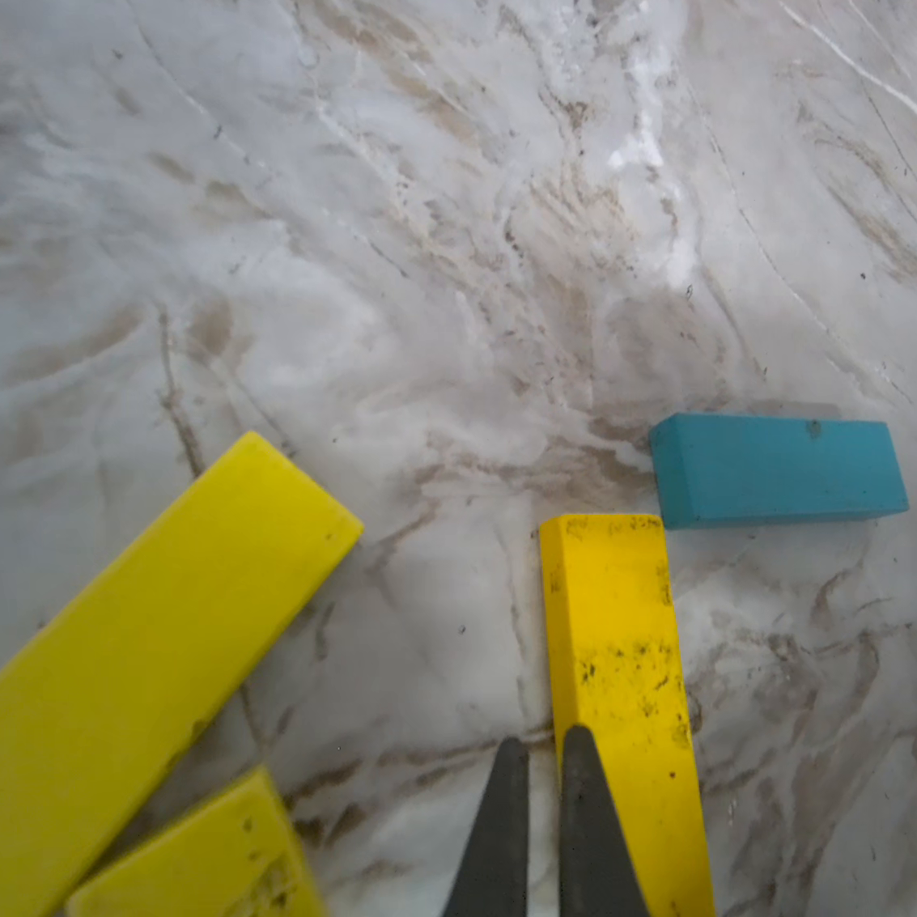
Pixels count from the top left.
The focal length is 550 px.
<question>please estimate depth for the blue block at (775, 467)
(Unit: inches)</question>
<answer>~6.3 inches.</answer>
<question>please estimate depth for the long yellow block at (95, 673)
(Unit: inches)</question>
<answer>~3.6 inches.</answer>
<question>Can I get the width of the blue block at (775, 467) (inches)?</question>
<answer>~1.2 inches.</answer>
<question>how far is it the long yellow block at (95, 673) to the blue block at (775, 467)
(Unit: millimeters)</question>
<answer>~164 millimeters.</answer>
